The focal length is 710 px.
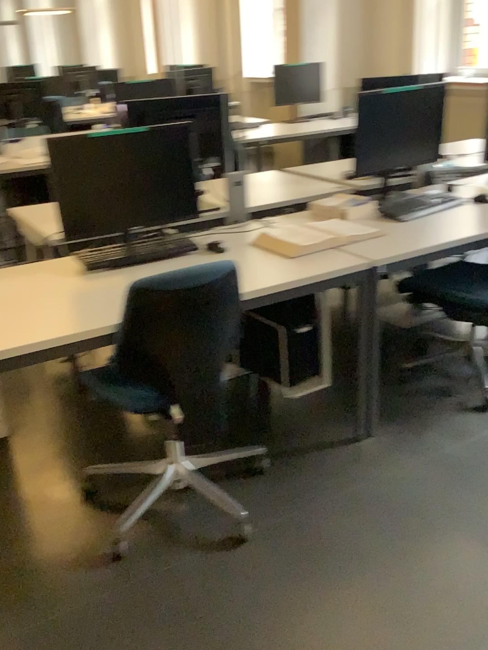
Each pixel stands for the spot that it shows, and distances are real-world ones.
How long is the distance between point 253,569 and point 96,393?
717 millimetres

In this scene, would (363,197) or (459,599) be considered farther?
(363,197)

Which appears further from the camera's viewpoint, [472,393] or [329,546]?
[472,393]

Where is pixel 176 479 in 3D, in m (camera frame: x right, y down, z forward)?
(-0.23, 0.52, 2.40)

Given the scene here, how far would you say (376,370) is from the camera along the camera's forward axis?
3224 mm

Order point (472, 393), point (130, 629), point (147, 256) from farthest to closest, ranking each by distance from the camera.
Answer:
point (472, 393) → point (147, 256) → point (130, 629)

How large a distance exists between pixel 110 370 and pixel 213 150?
175 centimetres

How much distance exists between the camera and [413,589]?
2001 millimetres

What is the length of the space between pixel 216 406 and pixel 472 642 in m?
0.97

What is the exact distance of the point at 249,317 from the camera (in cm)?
284

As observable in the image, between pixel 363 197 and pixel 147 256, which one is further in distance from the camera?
pixel 363 197

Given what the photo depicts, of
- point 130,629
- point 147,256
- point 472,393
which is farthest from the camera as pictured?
point 472,393

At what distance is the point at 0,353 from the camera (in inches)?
73.8

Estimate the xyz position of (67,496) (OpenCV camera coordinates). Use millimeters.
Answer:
(-629, 610, 2522)

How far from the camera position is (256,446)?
8.32 feet

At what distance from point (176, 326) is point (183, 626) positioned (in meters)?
0.82

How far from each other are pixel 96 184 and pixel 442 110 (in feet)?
5.45

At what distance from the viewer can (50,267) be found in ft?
8.59

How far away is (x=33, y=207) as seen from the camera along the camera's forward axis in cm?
279

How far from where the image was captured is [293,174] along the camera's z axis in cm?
401

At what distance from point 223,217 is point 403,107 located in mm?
918

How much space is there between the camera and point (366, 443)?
8.98 feet

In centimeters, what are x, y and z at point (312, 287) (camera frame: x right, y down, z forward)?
(23, -13, 234)
